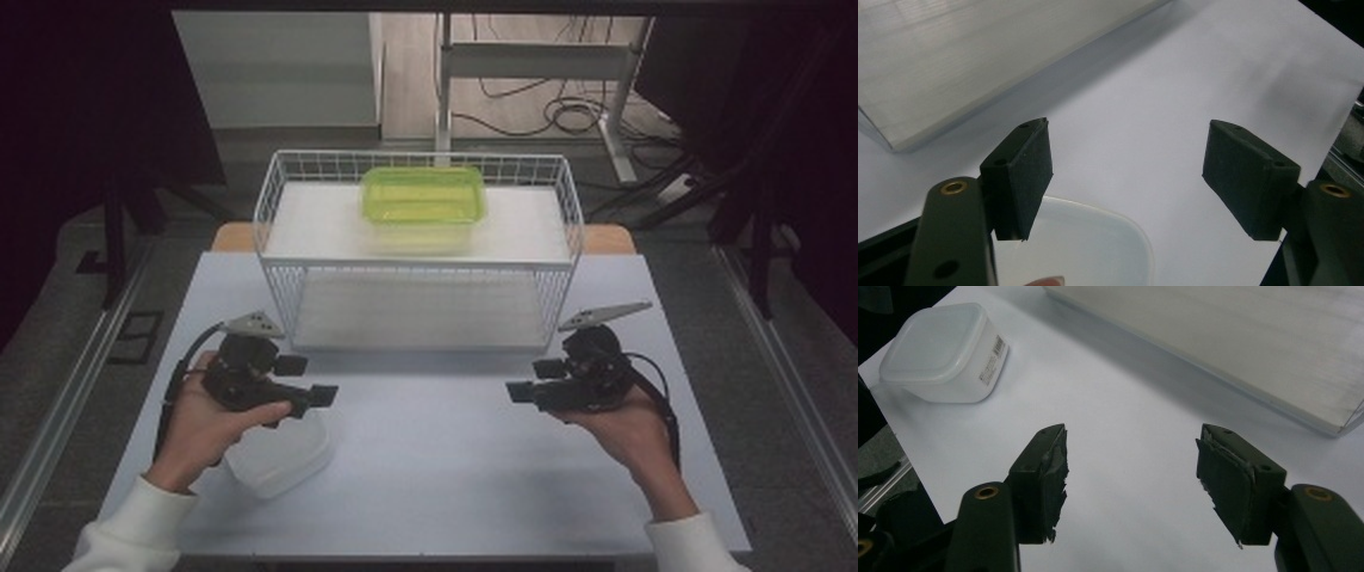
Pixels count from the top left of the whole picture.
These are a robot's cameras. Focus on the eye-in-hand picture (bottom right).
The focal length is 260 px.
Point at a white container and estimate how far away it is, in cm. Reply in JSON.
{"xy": [948, 352], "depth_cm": 28.2}
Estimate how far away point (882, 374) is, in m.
0.29
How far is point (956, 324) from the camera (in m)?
0.30
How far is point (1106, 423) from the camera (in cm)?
26.7
